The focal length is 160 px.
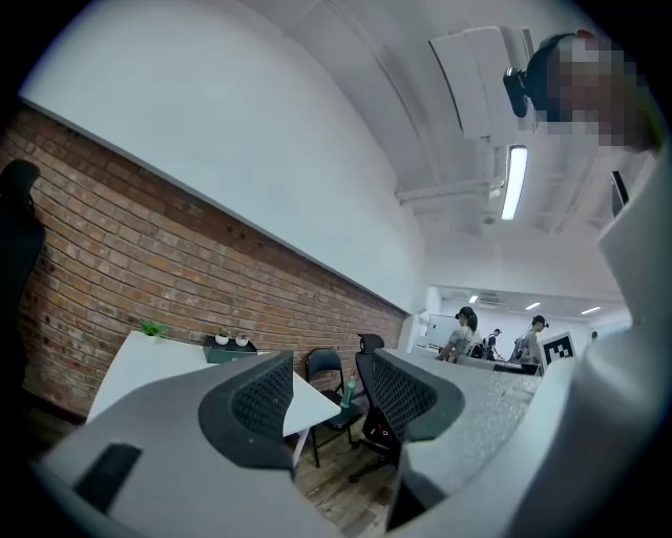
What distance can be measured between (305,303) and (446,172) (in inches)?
99.59

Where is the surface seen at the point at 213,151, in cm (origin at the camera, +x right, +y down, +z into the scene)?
(-58.6, -56.1, 54.2)

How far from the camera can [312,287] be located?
3.993 ft

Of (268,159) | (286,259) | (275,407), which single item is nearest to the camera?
(275,407)

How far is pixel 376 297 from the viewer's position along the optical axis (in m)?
1.977

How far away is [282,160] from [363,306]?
1575 mm

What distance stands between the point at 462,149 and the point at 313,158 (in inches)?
76.75

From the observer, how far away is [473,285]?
94.16 inches

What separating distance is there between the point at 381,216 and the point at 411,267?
1.265m

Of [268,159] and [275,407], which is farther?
[268,159]

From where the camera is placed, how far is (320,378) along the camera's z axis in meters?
1.310

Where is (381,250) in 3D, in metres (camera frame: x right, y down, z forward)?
(0.506, -0.208, 1.737)

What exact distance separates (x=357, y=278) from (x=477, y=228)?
9.495 ft

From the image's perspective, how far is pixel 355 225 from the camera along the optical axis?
1.360 meters

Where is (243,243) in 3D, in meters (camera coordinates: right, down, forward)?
(-0.535, -0.148, 0.829)

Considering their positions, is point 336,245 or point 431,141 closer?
point 336,245

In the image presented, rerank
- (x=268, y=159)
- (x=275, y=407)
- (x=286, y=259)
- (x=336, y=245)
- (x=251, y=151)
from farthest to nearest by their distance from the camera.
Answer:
(x=336, y=245) → (x=286, y=259) → (x=268, y=159) → (x=251, y=151) → (x=275, y=407)

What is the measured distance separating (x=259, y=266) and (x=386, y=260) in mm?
1419

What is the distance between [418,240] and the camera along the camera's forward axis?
9.467ft

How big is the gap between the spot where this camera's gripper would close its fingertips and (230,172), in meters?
0.900

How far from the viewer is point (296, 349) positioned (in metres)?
1.113

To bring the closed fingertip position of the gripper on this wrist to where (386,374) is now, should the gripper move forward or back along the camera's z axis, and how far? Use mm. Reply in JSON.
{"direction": "back", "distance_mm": 20}

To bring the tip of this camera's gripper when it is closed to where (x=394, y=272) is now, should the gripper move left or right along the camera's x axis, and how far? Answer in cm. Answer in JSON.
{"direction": "right", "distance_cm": 75.2}

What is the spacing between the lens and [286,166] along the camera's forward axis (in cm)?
84.0

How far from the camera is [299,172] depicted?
3.002ft

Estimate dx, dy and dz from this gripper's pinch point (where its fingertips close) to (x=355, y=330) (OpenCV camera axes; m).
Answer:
(0.199, 0.623, 1.566)
